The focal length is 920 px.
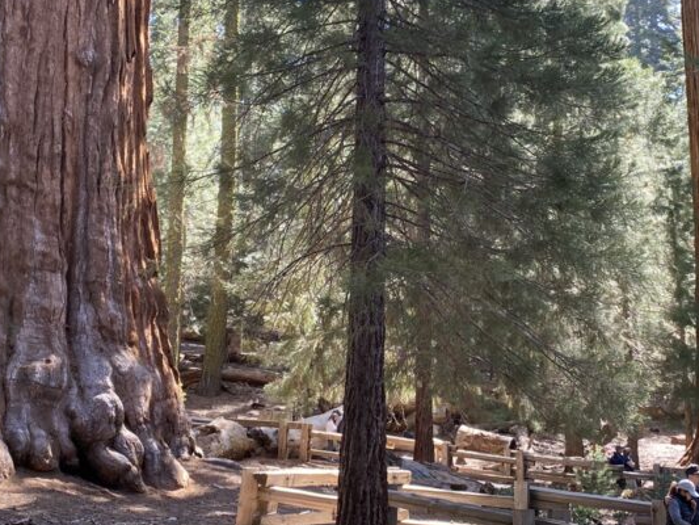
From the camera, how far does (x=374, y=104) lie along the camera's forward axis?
7.24 m

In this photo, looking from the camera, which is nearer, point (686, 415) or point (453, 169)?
point (453, 169)

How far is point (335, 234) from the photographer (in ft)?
29.9

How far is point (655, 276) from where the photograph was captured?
1730 cm

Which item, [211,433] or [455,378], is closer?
[455,378]

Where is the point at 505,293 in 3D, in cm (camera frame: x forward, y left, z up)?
(911, -157, -30)

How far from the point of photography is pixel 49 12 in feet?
34.0

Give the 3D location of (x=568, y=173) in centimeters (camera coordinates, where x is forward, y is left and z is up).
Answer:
(822, -200, 81)

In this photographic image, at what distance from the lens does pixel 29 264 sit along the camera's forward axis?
32.2ft

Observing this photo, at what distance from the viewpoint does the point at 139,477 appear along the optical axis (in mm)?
9896

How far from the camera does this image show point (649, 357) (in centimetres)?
1550

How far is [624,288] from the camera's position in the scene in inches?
524

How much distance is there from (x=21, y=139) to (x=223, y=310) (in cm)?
1240

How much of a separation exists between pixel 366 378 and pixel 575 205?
8.61 feet

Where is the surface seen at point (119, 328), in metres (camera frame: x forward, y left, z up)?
(10.39, 2.49, -0.71)

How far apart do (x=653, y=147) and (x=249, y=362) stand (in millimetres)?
13249

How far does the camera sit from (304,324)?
1242 centimetres

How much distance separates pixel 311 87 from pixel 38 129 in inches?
129

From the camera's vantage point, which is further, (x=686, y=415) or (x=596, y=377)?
(x=686, y=415)

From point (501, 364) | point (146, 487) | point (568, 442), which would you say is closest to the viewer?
point (501, 364)

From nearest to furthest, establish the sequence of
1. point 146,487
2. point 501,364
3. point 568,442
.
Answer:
point 501,364 < point 146,487 < point 568,442

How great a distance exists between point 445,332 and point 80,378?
3.89 metres

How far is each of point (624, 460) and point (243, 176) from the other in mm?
11804
